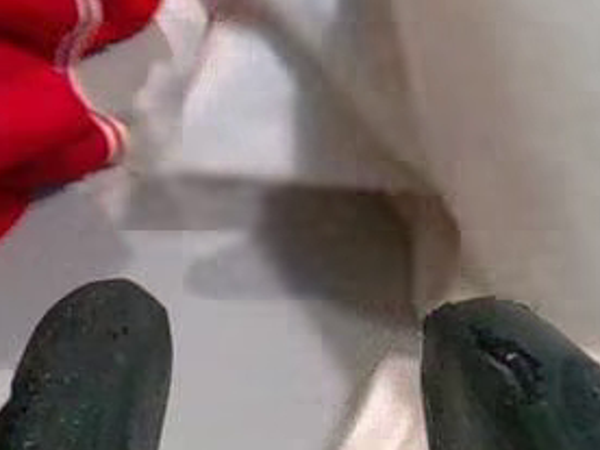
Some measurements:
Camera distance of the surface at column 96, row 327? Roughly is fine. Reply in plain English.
That's 79mm.
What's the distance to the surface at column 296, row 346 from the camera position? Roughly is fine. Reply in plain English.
The camera is 237mm from the surface at column 296, row 346.
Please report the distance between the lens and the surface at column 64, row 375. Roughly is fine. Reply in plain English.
Depth: 73mm.
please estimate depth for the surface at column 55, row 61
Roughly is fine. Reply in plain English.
Around 283mm.
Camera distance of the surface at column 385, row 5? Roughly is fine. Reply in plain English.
246mm from the camera.
